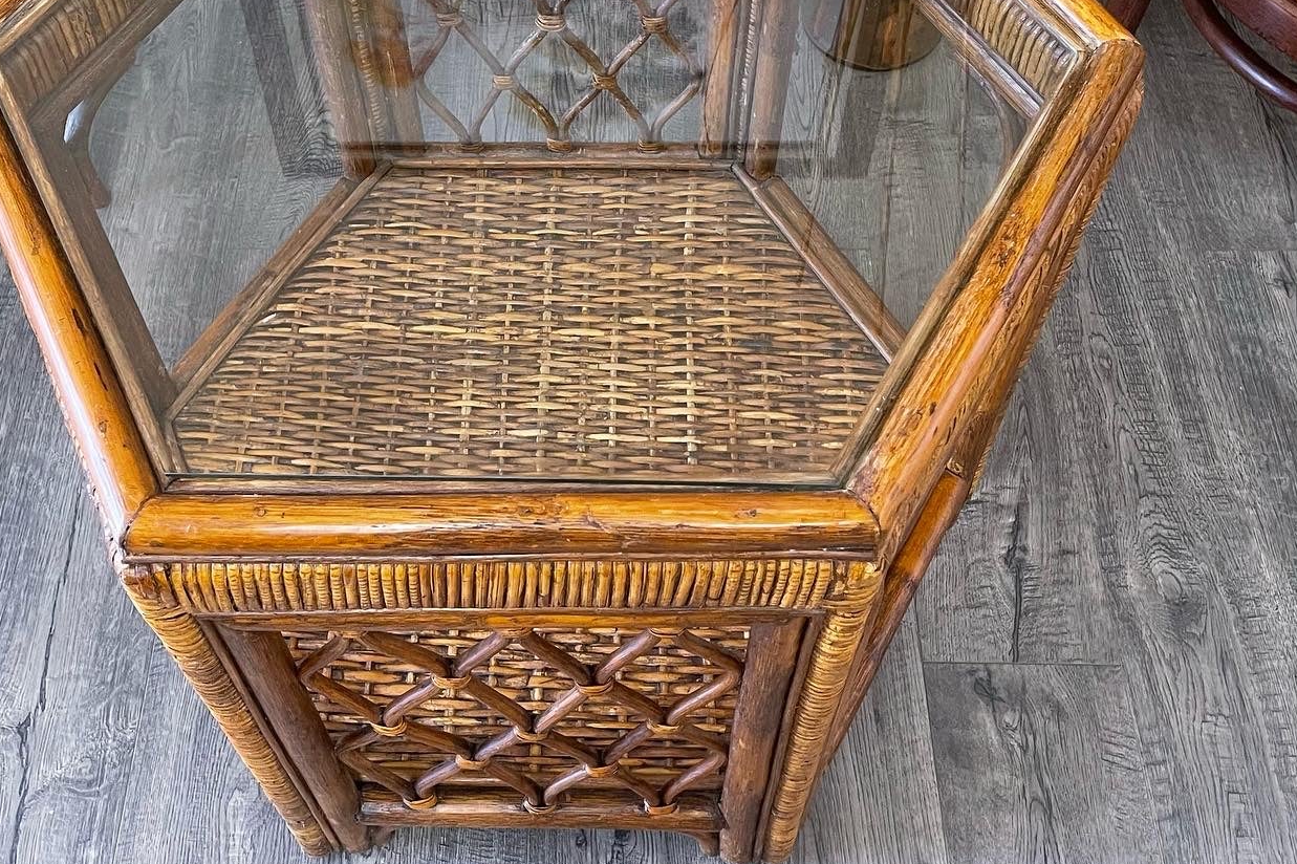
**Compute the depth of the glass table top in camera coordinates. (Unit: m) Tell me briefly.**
Looking through the camera, the glass table top is about 1.32 m away.

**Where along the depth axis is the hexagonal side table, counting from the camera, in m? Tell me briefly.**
Measured from the camera, the hexagonal side table is 1.28 m away.

